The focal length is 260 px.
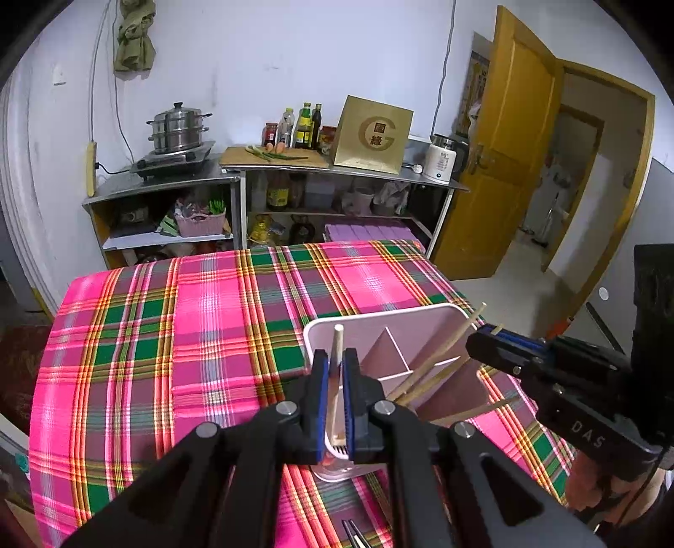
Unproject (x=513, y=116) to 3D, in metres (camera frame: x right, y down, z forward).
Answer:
(1.048, -1.007, 0.974)

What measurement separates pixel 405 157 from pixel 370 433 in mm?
1442

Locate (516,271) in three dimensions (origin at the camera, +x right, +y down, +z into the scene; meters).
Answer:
(1.850, -0.181, 2.137)

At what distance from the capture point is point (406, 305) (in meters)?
0.426

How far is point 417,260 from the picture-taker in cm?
54.5

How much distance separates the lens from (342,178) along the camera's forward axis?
1382 millimetres

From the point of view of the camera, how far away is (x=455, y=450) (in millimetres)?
56

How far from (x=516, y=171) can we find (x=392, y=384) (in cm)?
180.4

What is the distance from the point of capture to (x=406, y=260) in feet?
1.765

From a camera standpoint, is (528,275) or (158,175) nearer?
(158,175)

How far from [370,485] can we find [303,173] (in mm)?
1342

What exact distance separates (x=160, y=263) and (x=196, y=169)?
0.636 meters

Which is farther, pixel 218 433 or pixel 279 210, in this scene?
pixel 279 210

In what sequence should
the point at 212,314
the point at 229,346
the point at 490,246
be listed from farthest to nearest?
the point at 490,246 → the point at 212,314 → the point at 229,346

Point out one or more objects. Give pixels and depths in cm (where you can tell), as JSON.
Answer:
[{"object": "pink divided utensil holder", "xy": [425, 320], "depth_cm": 22.6}, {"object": "wooden chopstick", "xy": [335, 349]}, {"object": "open wooden door", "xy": [514, 139], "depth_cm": 108.5}, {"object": "plaid-covered table", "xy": [189, 320], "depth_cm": 33.1}]

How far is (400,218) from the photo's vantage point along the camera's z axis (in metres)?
1.531

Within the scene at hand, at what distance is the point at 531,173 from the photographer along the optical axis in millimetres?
1303

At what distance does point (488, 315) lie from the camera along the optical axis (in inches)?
61.03
